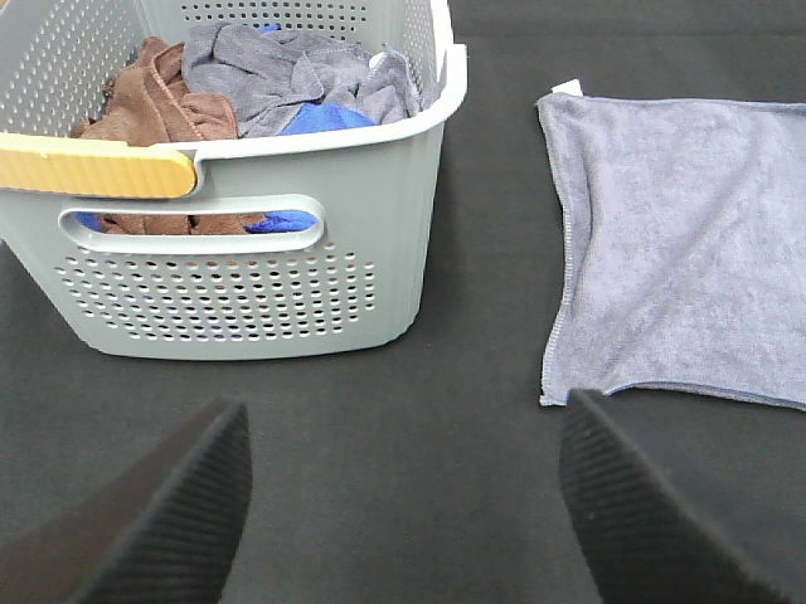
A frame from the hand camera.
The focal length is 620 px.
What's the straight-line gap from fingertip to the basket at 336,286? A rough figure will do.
About 0.23 meters straight-line.
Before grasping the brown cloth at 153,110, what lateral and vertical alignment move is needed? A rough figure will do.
Shift 0.18 meters to the left and 0.02 meters up.
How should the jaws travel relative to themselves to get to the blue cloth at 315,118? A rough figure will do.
That's 0.06 meters to the left, 0.01 meters up and 0.39 meters forward.
